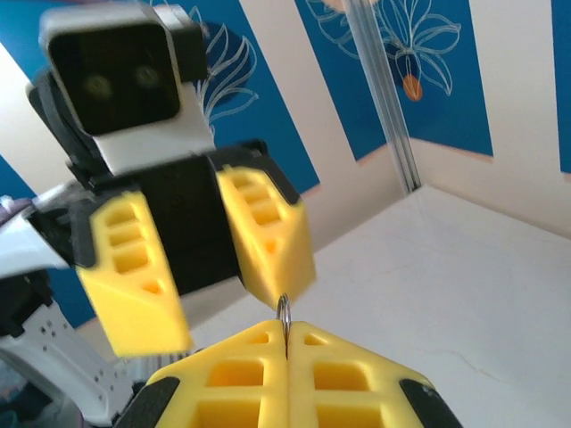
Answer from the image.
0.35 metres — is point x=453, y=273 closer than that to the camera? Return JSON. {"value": false}
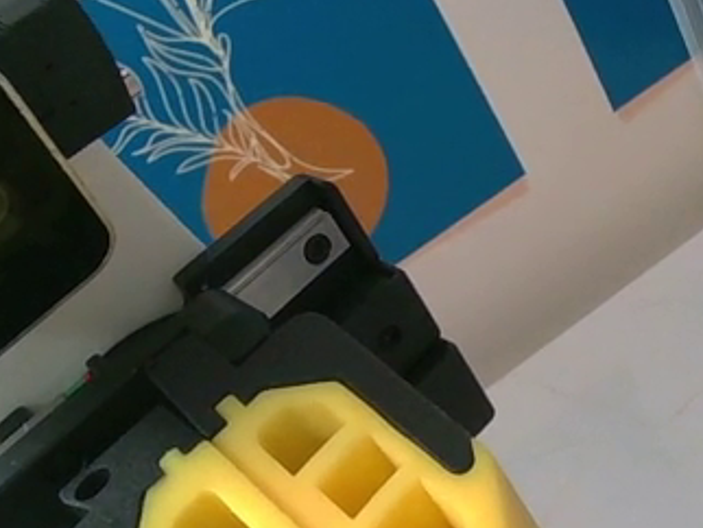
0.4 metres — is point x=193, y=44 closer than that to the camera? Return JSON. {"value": false}
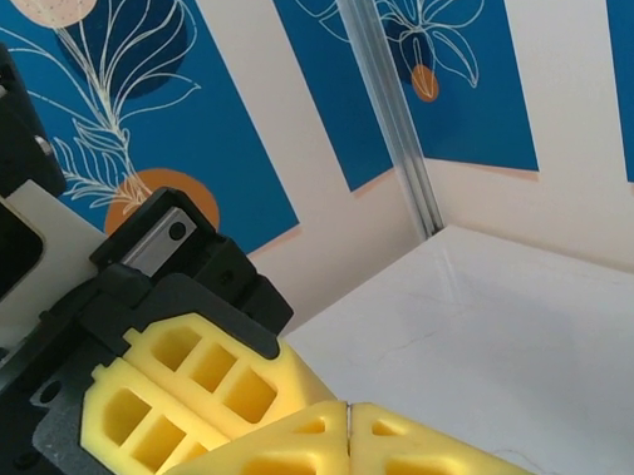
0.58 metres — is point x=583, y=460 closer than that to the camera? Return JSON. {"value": true}
